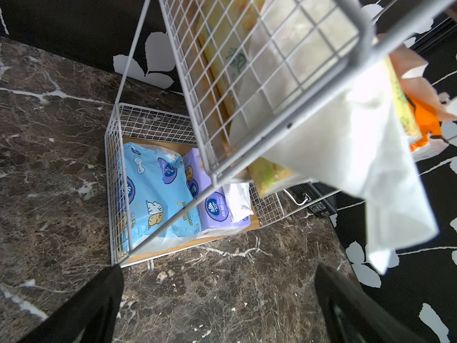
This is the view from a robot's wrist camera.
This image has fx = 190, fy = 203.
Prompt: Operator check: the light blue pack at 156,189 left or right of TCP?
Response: Left, I think.

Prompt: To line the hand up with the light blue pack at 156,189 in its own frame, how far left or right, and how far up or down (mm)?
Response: Go 92 millimetres to the left and 59 millimetres down.

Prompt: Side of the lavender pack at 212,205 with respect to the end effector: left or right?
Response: Going by the photo, left.

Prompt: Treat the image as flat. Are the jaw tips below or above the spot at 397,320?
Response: In the image, the jaw tips are above the spot at 397,320.

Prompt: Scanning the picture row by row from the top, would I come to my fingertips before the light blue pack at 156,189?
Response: No.

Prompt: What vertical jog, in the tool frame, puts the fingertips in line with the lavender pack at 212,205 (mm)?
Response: In the end effector's frame, the vertical correction needed to align with the lavender pack at 212,205 is 96 millimetres down.

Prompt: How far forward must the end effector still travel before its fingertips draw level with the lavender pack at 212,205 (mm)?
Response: 178 millimetres.

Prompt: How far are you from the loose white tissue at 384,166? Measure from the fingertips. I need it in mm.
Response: The gap is 80 millimetres.

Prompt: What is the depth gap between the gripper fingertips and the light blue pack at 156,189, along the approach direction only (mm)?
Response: About 162 millimetres.

